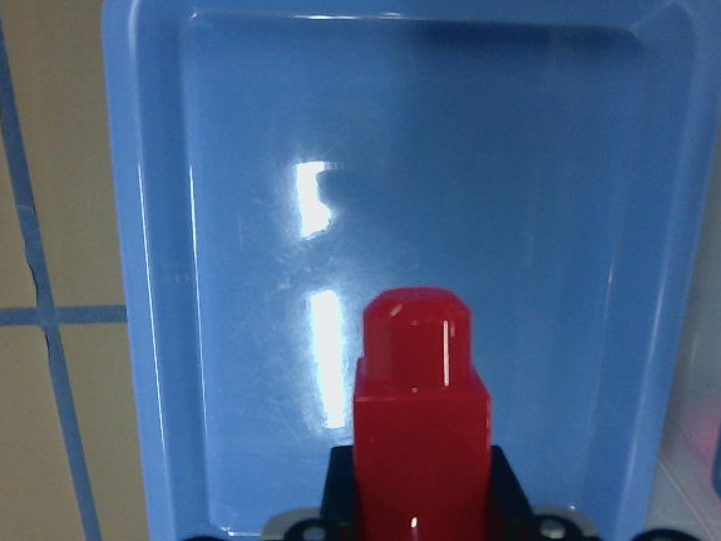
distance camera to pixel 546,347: 30.7 centimetres
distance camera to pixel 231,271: 29.7 centimetres
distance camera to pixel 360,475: 13.7 centimetres
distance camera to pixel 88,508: 34.2 centimetres
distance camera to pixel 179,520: 31.4 centimetres
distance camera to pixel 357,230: 29.0 centimetres
